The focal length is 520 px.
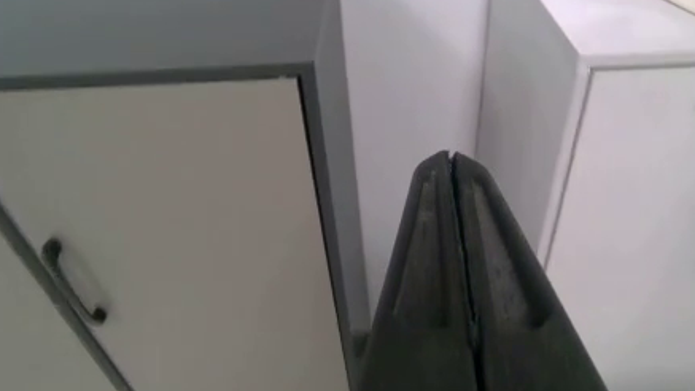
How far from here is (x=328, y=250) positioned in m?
0.51

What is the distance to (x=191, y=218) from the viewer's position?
0.48 metres

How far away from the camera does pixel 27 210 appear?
1.592 ft

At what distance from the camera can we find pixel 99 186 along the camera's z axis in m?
0.46

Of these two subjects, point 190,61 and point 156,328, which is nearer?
point 190,61

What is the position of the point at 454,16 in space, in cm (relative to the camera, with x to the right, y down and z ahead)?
(13.6, -22.7, 64.4)

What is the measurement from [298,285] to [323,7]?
274mm

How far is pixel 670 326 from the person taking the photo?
623mm

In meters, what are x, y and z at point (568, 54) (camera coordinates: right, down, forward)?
(0.179, -0.114, 0.399)

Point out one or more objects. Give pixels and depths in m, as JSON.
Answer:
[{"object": "dark cabinet", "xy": [124, 10], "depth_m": 0.505}, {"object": "white cabinet", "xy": [665, 172], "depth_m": 0.452}]

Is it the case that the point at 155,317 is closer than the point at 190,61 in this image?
No

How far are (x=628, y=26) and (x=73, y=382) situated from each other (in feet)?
2.37

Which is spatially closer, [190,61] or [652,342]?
[190,61]

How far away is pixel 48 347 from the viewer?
61.5cm

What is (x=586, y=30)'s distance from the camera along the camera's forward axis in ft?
1.35

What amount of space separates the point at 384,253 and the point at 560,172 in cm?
49.7

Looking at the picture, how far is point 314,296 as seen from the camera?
0.55 m

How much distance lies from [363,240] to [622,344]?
435 mm
